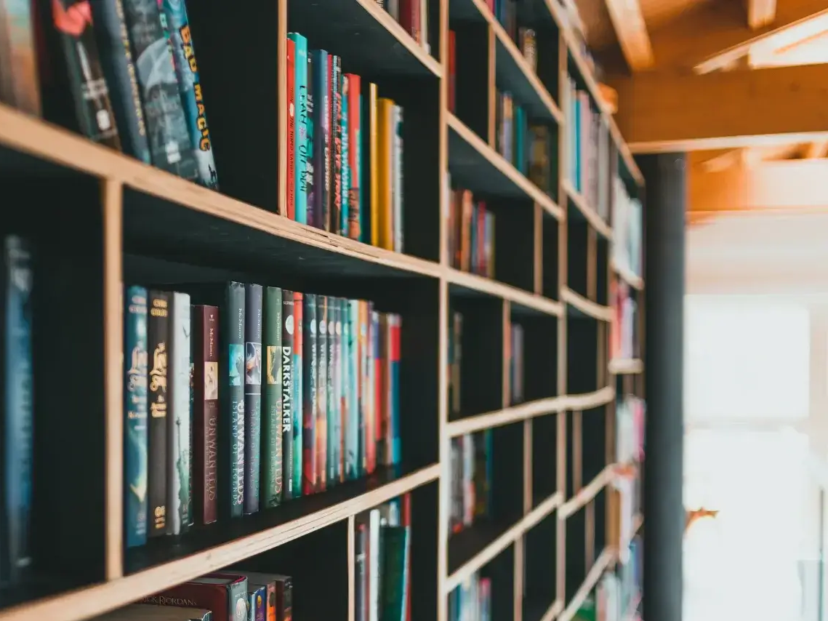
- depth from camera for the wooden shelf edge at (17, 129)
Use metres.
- Roughly 1.066 metres from the viewpoint.
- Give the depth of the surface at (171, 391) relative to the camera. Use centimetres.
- Its depth is about 136.3 centimetres.
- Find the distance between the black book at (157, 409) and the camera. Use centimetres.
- The depth is 134.2 centimetres.
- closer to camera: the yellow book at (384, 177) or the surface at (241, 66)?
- Going with the surface at (241, 66).
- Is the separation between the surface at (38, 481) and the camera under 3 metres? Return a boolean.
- True
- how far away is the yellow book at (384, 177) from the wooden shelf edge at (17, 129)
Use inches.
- Estimated: 35.2 inches.
